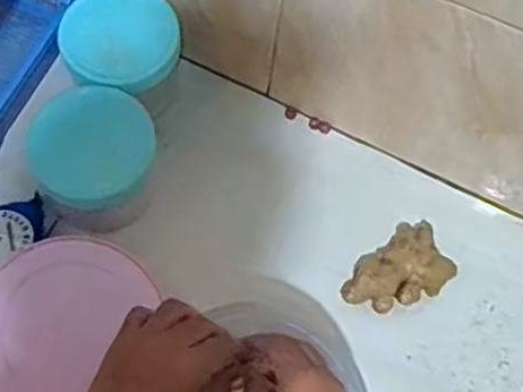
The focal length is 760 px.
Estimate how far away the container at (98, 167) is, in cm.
80.2
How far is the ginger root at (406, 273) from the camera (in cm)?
77.2
